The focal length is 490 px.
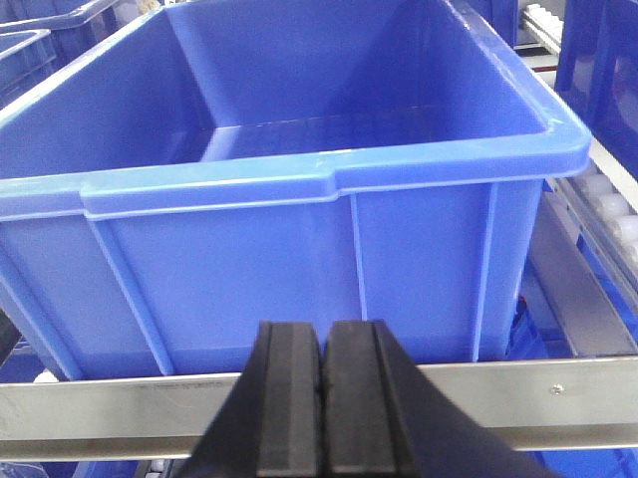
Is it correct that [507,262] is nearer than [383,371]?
No

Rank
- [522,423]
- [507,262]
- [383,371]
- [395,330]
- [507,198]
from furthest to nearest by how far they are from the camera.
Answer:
[522,423] > [395,330] > [507,262] > [507,198] > [383,371]

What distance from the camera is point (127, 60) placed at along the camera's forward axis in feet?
1.685

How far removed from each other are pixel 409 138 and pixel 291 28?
0.207 m

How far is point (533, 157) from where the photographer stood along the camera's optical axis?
0.721ft

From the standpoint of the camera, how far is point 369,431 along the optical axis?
3.09 inches

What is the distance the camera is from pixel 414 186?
9.11 inches

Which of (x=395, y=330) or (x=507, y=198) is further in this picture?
(x=395, y=330)

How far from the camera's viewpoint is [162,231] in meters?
0.258

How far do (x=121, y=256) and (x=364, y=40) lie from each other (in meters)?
0.473

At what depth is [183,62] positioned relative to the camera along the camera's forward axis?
65.9 centimetres

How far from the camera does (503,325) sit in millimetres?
302

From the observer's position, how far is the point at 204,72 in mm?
673

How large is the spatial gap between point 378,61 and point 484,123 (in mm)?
334

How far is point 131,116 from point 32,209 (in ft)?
0.934

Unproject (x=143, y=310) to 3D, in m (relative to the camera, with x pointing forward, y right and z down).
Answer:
(0.292, -0.103, 0.052)

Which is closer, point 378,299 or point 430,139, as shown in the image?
point 378,299

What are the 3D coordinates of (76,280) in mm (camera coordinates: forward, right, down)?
(285, -139, 33)

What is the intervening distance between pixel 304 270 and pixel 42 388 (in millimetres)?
210

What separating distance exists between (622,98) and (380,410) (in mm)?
544

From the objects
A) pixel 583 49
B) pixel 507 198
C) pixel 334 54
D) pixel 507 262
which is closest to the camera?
pixel 507 198

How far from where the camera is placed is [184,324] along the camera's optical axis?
30.3cm

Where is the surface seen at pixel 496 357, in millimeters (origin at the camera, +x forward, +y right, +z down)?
(318, 114, 86)
